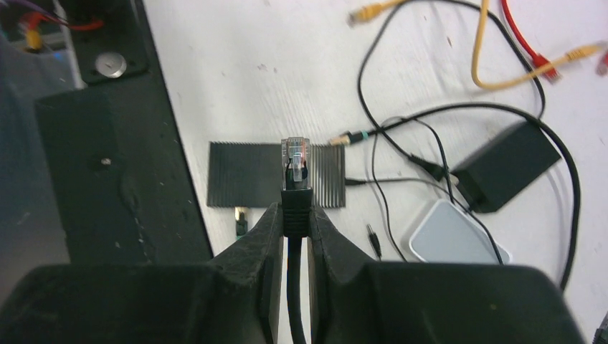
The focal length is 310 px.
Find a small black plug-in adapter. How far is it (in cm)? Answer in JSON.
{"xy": [495, 173], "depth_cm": 32.7}
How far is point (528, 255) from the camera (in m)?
0.356
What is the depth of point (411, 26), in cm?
38.6
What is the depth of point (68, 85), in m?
0.334
